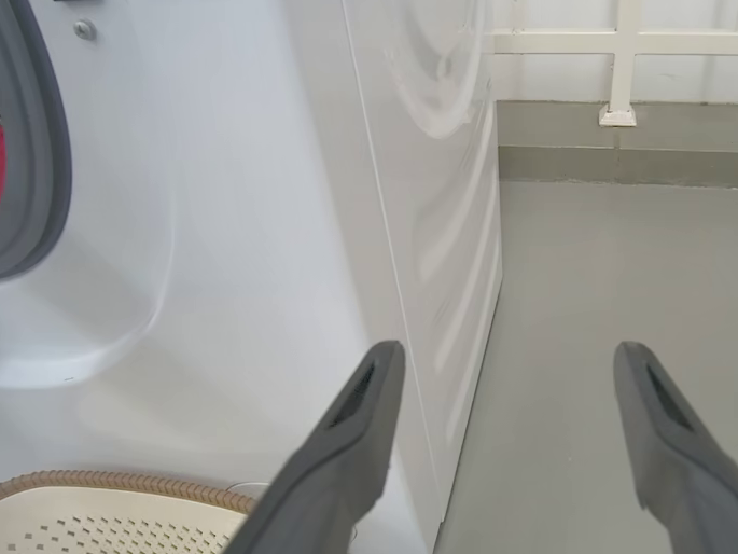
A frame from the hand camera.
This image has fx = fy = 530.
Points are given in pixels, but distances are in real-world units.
distance the spot at (594, 341) and the spot at (14, 262)

530 mm

distance from camera to the spot at (66, 208)?

312 mm

Camera-wise, the spot at (35, 211) or the spot at (594, 341), which is closer?

the spot at (35, 211)

Give the depth of the spot at (173, 147) relative to the camera.

234 mm

Relative to the camera, is the spot at (570, 290) farther off than the spot at (14, 262)?

yes

What's the camera depth reading for the spot at (395, 513)?

366 mm

Distance of the spot at (395, 513) relative to the spot at (35, 211)?

277 mm

